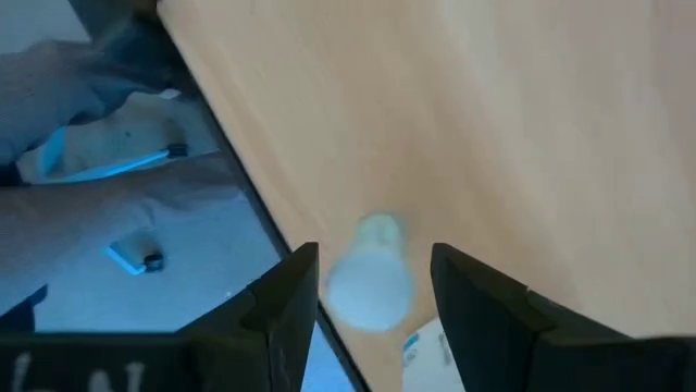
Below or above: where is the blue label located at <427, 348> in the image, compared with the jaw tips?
Below.
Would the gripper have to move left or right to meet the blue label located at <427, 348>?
Right.
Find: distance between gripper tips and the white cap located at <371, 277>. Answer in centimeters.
~0.8 centimeters.
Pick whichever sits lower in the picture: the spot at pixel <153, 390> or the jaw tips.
The spot at pixel <153, 390>.
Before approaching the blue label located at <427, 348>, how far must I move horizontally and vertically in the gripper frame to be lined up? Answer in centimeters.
Right by 2.5 centimeters; down by 6.6 centimeters.
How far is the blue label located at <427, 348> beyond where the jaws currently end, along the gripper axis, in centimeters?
~3.0 centimeters.
